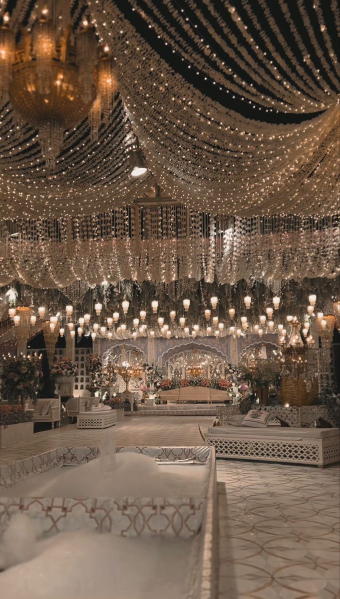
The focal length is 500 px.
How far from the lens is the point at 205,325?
15.9m

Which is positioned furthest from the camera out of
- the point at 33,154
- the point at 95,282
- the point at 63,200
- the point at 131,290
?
the point at 131,290

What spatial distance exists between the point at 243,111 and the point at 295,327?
6.87m

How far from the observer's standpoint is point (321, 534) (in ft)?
12.6

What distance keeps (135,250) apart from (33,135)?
3262 mm

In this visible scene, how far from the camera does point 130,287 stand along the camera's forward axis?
11.8m

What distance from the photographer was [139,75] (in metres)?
3.32

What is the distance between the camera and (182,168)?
4.47 metres

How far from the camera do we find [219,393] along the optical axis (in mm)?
18984

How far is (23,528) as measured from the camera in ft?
8.94

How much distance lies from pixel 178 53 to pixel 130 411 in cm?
1534

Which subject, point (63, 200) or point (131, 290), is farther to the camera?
point (131, 290)

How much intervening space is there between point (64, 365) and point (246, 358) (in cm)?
819

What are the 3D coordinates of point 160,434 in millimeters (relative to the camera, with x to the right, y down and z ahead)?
(-209, 2970, 10953)

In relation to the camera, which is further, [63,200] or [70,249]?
[70,249]

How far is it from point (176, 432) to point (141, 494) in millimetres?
8294

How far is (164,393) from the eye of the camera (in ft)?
63.2

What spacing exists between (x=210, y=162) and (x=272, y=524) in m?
3.10

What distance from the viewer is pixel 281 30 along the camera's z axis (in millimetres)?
3230

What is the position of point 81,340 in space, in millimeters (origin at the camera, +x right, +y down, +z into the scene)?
(-3538, 1629, 19938)

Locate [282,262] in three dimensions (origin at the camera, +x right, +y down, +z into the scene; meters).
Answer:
(1.81, -0.59, 7.98)

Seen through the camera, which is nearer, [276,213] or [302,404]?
[276,213]

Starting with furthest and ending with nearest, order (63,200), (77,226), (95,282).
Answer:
(95,282) → (77,226) → (63,200)
